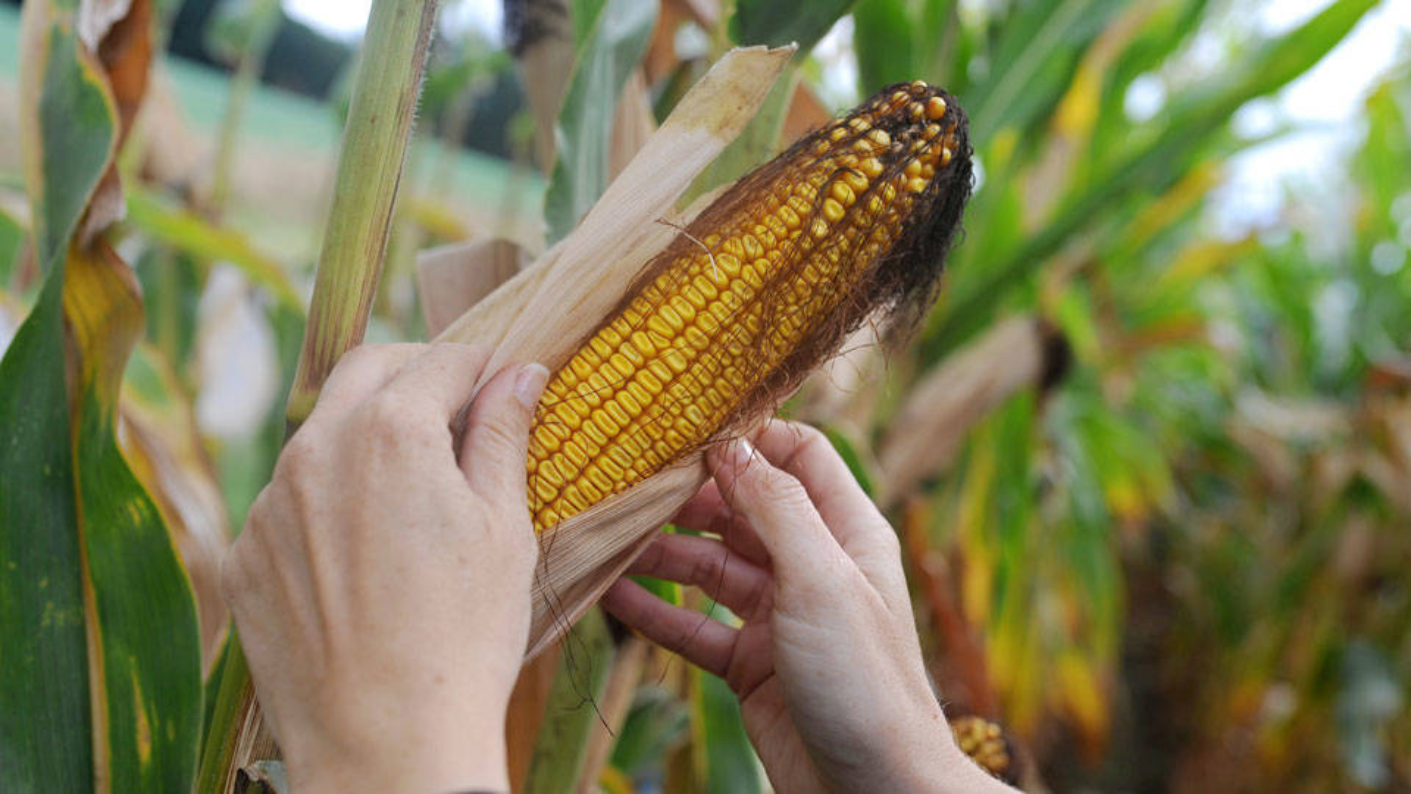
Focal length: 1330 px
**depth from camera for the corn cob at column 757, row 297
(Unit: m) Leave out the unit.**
0.362

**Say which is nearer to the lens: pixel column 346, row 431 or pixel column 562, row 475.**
pixel column 346, row 431

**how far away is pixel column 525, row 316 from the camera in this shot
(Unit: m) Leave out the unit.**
0.363

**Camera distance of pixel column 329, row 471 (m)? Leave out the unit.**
0.307

